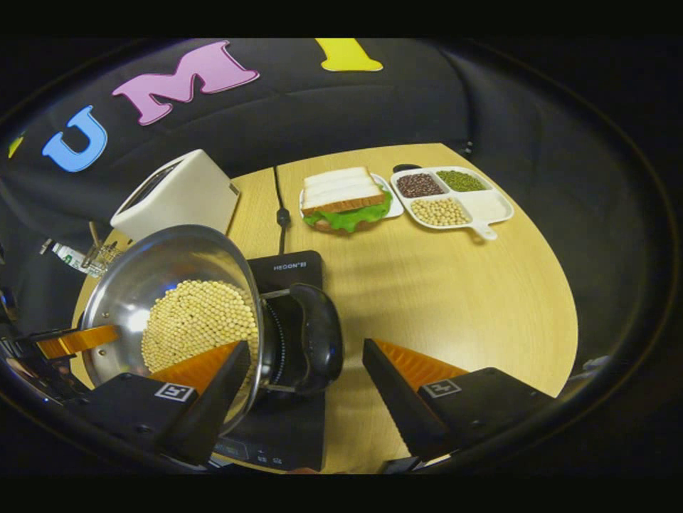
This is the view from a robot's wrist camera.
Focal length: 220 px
> Distance from point (209, 338) to point (321, 219) in centimeters?
Somewhere around 19.1 centimetres.
> what is distance of point (409, 412) to the camera
Answer in centimeters.
That's 6.1 centimetres.
> Work out how far point (209, 338) is from the camera's viewpoint. Answer in centimeters.
About 15.2 centimetres.
> Length of the straight line joining point (146, 266) and point (310, 260) in centimeters?
About 18.5 centimetres, straight-line.
